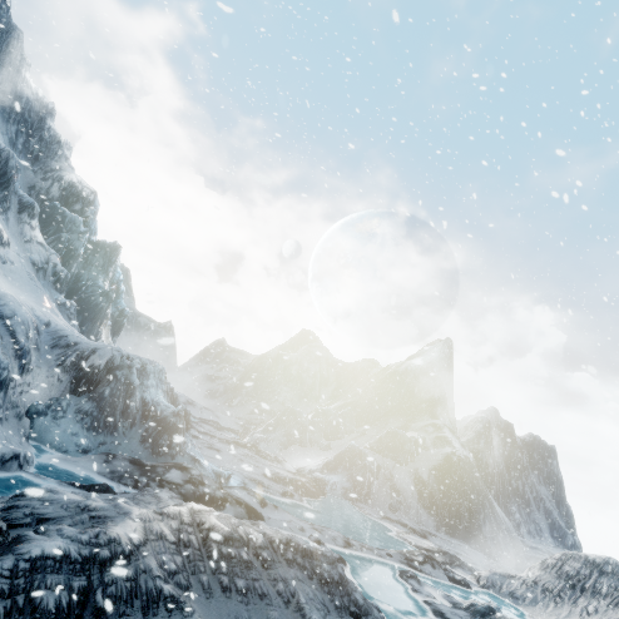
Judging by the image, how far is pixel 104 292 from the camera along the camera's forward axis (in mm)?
35865

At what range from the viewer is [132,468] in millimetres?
18200

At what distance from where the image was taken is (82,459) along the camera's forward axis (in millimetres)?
17426

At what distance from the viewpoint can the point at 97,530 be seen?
8.34 m

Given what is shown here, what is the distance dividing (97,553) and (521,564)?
182 ft

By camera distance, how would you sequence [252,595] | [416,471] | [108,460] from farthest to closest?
1. [416,471]
2. [108,460]
3. [252,595]

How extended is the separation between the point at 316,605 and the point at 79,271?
1368 inches

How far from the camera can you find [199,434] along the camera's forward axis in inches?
1703

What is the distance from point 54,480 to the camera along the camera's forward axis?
13.9 meters

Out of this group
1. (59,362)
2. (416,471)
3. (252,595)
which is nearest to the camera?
(252,595)

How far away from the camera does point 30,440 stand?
1735cm

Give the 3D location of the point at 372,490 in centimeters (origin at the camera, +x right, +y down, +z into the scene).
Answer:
(750, 2148, 4610)

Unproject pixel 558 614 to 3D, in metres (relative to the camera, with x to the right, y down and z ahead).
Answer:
(15.74, 19.33, 24.15)

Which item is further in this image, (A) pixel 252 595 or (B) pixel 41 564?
(A) pixel 252 595

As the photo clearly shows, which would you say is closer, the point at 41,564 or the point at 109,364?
the point at 41,564

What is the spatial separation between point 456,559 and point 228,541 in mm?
26532

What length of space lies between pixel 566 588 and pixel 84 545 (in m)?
31.4

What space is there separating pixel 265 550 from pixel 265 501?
10516mm

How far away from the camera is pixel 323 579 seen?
12.4 meters

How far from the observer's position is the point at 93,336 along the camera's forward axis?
34.6 metres

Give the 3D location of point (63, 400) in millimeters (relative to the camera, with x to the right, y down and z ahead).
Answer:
(-12297, 4595, 19896)

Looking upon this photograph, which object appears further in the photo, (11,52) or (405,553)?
(11,52)

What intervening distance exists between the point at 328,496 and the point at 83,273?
32.2 m
